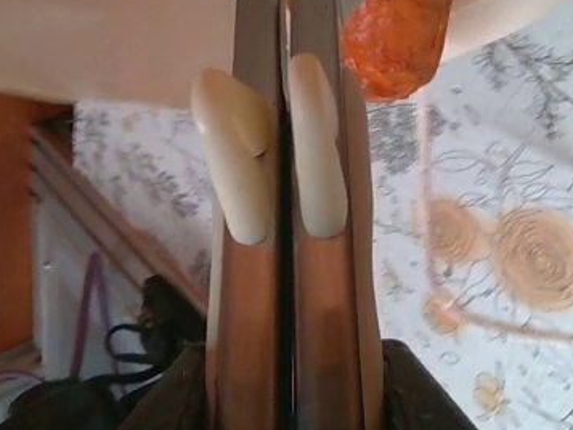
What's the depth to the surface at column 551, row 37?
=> around 208 mm
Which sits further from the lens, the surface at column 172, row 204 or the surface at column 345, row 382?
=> the surface at column 172, row 204
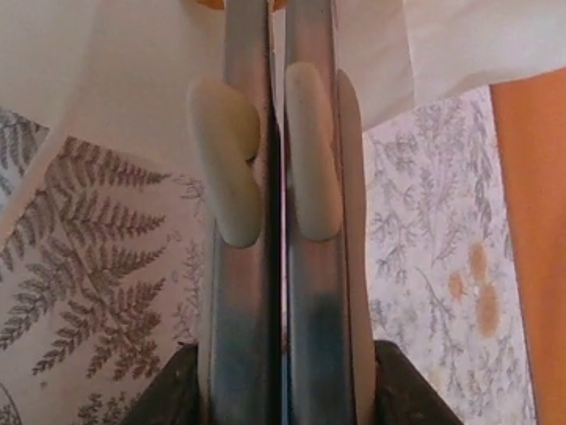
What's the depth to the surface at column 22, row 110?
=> around 208 mm
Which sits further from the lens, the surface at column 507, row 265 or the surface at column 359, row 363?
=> the surface at column 507, row 265
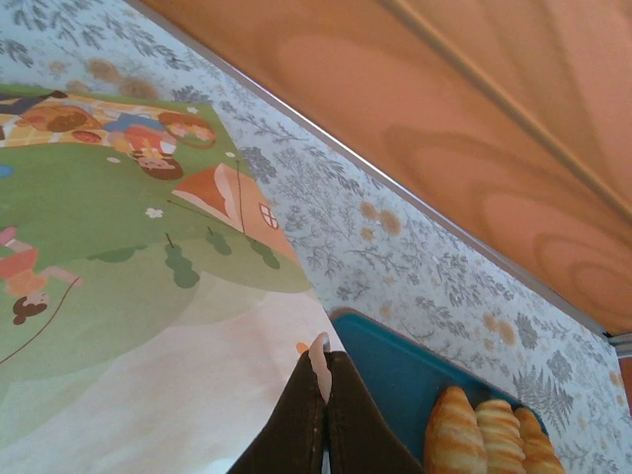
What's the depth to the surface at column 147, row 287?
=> around 244 mm
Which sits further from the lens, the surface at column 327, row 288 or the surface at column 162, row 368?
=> the surface at column 327, row 288
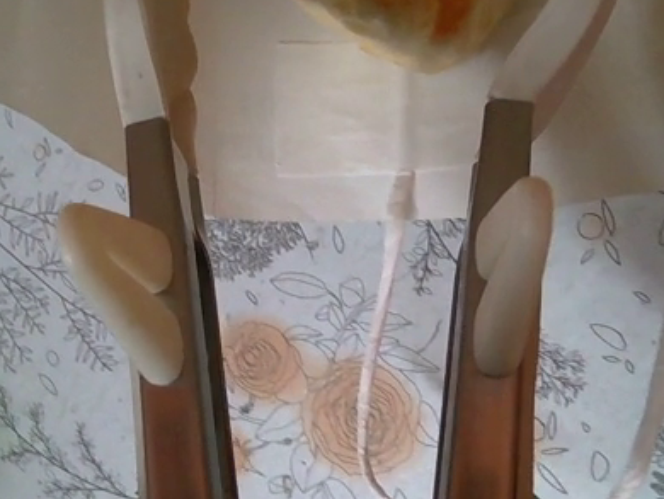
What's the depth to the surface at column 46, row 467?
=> around 265 mm
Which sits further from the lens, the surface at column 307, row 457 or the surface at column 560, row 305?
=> the surface at column 307, row 457
